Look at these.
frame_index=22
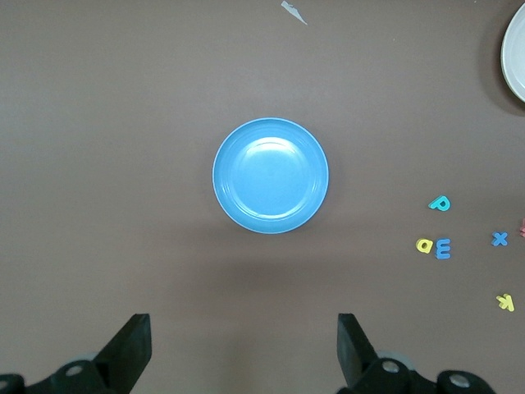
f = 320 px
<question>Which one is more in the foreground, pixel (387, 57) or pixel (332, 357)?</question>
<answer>pixel (387, 57)</answer>
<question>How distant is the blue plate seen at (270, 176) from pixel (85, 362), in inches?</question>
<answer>18.4</answer>
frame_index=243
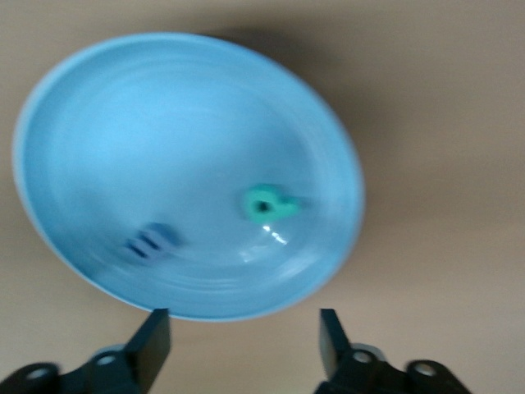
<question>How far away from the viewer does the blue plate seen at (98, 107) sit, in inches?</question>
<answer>6.7</answer>
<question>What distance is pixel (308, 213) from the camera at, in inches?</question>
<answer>8.2</answer>
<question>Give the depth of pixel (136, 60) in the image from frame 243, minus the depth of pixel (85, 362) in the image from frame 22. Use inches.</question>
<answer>1.7</answer>
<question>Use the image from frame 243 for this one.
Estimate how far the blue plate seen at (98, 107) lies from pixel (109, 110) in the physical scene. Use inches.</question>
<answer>0.2</answer>
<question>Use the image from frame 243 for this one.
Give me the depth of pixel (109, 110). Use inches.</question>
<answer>6.8</answer>
